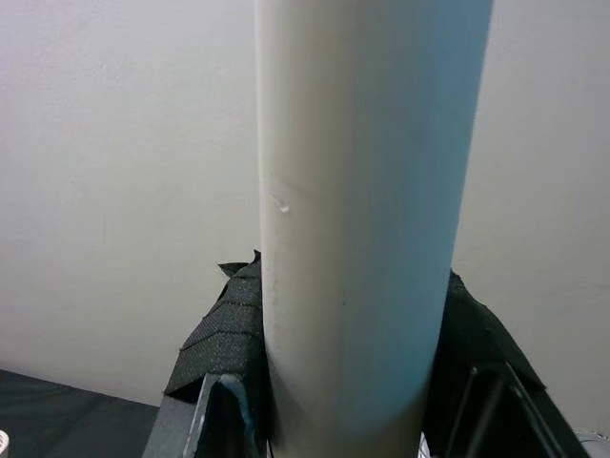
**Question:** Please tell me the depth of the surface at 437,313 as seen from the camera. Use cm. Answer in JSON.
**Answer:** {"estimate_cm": 6.3}

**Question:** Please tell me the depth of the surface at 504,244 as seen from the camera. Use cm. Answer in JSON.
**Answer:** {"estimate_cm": 44.4}

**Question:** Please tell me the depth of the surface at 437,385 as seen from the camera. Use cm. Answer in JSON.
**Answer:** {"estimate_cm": 6.8}

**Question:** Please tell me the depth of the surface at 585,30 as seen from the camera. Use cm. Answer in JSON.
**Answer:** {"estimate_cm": 38.0}

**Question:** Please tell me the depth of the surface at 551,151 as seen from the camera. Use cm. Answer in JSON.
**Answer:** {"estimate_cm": 41.3}

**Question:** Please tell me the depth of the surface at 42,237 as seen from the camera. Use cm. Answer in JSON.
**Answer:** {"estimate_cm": 51.7}

